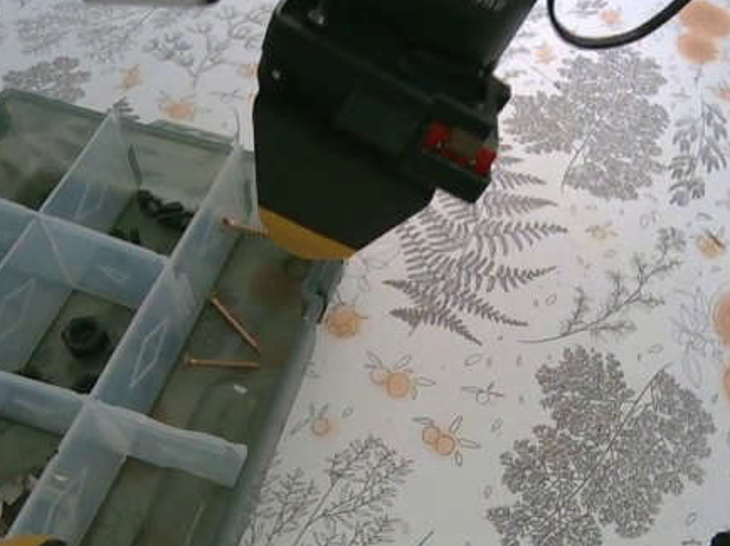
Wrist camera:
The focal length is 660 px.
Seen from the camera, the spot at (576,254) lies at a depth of 37.6cm.
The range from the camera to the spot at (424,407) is 31.6cm.
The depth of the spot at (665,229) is 39.2cm.
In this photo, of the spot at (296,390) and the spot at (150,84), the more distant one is the spot at (150,84).
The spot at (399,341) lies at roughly 33.5cm from the camera.
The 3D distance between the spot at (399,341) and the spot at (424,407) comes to 3.7cm.
